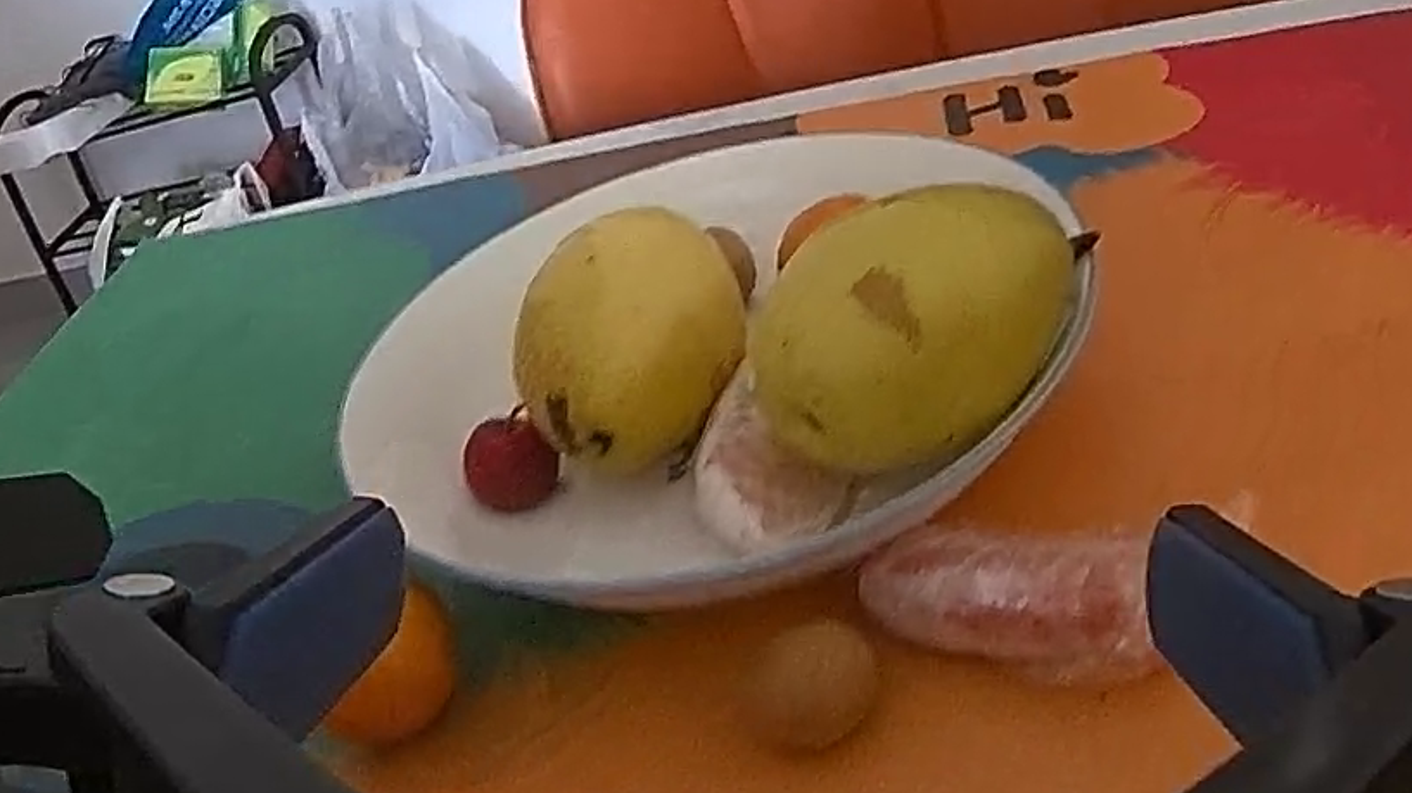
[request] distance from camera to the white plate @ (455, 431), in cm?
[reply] 34.9 cm
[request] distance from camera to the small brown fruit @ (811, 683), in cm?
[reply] 24.0 cm
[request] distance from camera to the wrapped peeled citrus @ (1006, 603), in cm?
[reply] 24.1 cm
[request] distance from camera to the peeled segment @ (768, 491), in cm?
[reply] 28.6 cm
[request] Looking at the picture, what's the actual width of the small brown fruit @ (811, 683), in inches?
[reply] 1.1 in
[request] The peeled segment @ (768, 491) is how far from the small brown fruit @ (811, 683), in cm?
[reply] 5.5 cm
